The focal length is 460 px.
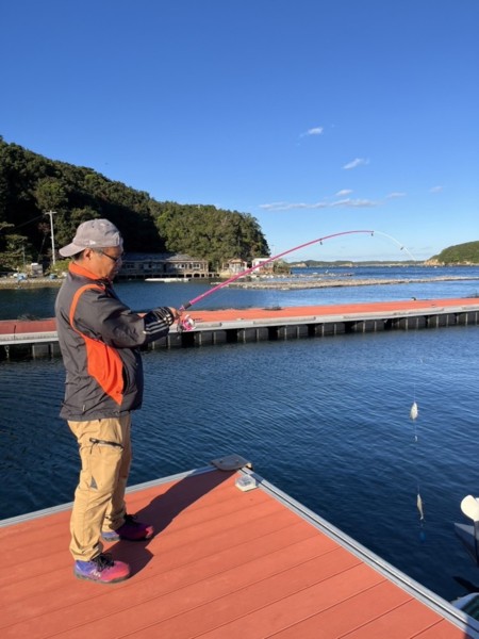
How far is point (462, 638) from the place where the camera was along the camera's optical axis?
2367 mm

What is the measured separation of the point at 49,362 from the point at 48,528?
460 inches

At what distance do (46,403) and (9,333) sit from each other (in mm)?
6249

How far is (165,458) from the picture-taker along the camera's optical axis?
7242 millimetres

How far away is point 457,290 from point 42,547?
58686 millimetres

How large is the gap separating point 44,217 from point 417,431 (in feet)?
227

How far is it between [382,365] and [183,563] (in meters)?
11.9

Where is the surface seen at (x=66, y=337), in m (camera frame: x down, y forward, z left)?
(0.11, 2.73, 1.04)

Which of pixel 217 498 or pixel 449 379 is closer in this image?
pixel 217 498

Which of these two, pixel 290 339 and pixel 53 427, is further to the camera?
pixel 290 339

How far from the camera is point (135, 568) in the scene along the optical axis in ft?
9.55

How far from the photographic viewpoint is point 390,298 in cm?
4216

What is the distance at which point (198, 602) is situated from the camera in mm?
2607

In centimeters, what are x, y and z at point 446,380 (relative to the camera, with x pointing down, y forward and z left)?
(161, 1199, -545)

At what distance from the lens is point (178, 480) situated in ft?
14.2

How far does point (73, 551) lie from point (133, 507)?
103 centimetres

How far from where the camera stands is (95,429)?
2727mm

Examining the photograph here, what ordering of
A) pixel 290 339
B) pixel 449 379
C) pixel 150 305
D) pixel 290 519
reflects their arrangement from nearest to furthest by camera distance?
pixel 290 519 < pixel 449 379 < pixel 290 339 < pixel 150 305

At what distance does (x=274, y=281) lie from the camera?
7356 cm

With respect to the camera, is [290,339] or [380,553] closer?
[380,553]

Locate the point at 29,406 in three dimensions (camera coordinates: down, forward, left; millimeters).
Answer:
(1888, 9906, 4575)

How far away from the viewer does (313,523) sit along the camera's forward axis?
11.4 ft

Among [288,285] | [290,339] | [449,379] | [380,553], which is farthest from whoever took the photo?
[288,285]
